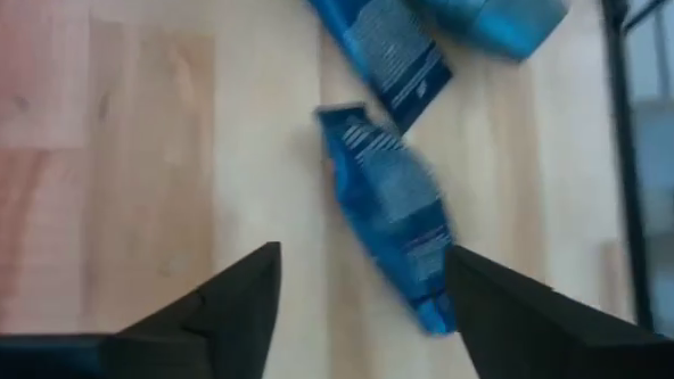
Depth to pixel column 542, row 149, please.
8.0 in
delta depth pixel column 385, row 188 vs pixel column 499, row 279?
2.3 in
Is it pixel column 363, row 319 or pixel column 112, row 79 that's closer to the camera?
pixel column 112, row 79
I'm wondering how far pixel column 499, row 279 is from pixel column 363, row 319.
3.4 in
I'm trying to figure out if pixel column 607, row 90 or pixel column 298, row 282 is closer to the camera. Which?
pixel column 298, row 282
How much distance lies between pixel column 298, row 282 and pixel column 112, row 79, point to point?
4.1 in
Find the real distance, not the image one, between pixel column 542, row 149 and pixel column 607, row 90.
2.8 in
